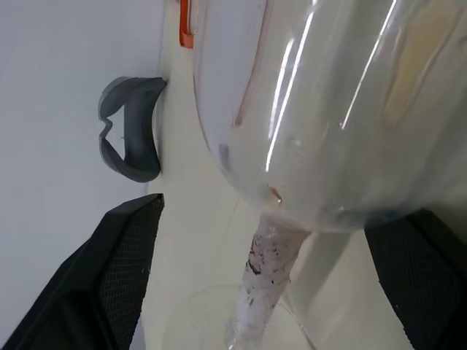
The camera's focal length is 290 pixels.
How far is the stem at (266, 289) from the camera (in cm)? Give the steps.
Real span ≈ 1.5 cm
Endpoints: (242, 280), (280, 295)
Apparent span = √((280 - 242)² + (295 - 280)²) = 41 px
Depth = focal length · real span / apparent span = 290 · 1.5 / 41 = 10.6 cm
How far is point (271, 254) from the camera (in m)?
0.10
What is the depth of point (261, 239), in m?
0.09
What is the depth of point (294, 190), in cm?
7.6
